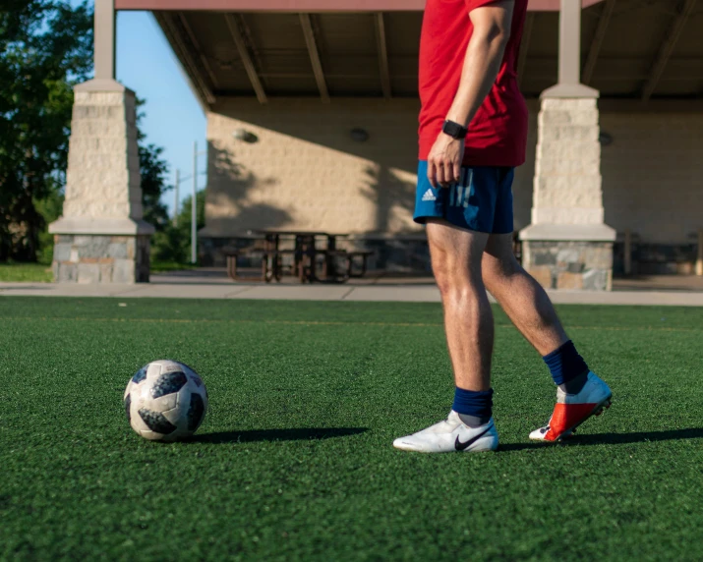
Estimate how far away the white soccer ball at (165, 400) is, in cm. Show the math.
Endpoints: (123, 400), (207, 400)
Real size ≈ 27.6 cm
Apparent size = 207 − 123 = 84 px
Focal length ≈ 870 px
Distance from the camera = focal length × real size / apparent size = 870 × 27.6 / 84 = 285.9 cm
